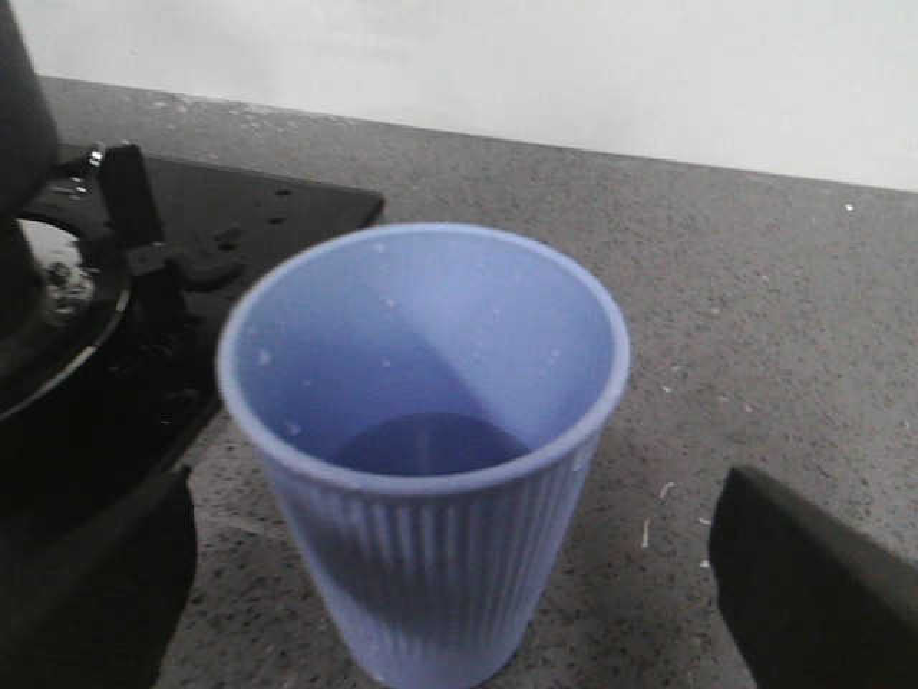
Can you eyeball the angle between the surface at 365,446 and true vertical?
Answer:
26°
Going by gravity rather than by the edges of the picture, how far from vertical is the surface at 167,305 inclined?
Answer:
87°
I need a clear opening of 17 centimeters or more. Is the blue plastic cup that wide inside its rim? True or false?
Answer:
False
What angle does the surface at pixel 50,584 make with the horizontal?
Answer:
27°
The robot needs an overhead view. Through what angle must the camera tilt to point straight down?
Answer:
49°
